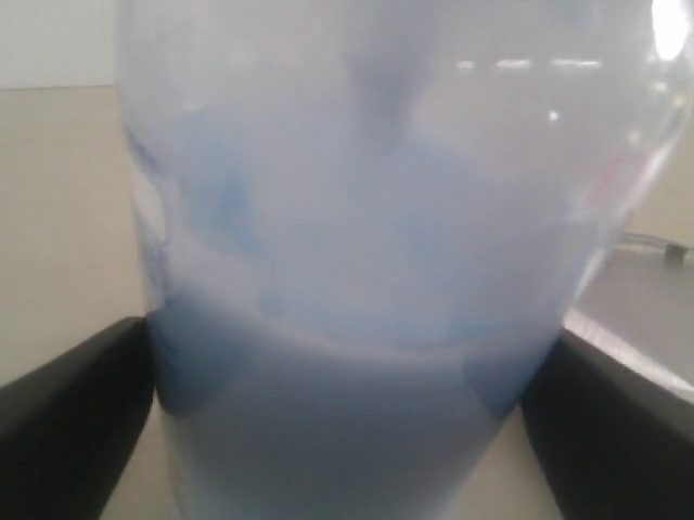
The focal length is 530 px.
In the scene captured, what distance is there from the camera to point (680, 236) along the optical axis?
1.078ft

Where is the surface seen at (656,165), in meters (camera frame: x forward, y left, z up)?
(0.399, -0.230, 0.052)

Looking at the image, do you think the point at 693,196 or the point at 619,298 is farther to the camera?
the point at 693,196

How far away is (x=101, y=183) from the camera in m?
0.321

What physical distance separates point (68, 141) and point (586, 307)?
32.9 centimetres

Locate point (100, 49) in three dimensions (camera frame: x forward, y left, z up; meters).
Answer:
(0.372, 0.169, 0.129)

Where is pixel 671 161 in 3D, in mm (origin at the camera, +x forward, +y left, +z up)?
(408, -247, 56)

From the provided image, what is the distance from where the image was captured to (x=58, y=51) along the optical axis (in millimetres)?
362

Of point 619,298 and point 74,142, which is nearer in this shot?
point 619,298

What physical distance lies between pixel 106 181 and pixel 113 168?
0.56 inches

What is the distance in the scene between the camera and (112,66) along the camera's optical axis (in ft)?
1.258

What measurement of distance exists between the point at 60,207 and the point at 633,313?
308mm

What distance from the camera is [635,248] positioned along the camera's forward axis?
12.06 inches

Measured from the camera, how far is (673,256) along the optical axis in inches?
11.96

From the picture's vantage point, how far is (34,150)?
0.343 meters

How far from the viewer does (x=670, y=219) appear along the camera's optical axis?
344 millimetres

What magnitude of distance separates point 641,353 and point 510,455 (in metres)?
0.090

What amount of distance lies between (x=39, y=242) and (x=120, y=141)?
10.8 centimetres

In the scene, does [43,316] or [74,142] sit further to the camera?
[74,142]

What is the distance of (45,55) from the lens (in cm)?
36.1

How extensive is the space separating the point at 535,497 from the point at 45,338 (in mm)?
205
